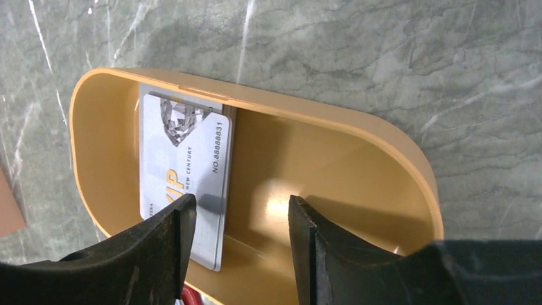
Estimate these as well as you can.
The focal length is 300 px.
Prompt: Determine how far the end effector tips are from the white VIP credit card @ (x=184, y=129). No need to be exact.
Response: Around 0.05 m.

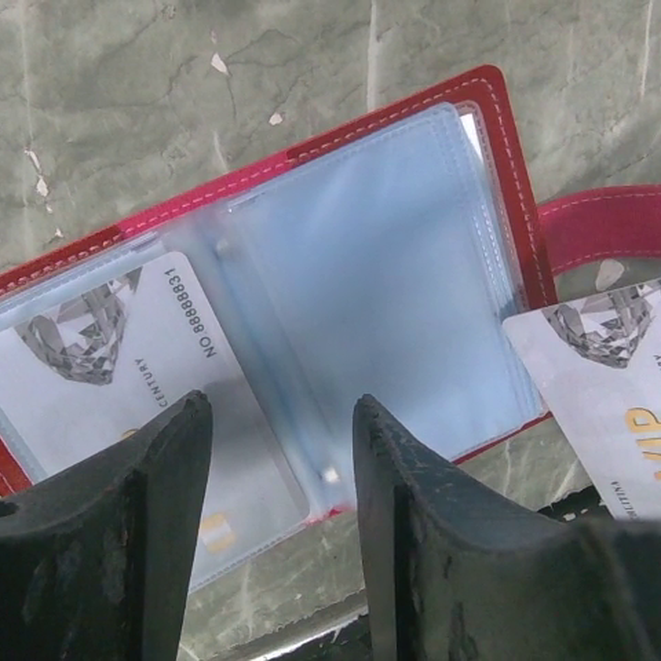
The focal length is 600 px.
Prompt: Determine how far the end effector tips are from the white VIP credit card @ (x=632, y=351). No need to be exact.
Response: Around 0.09 m.

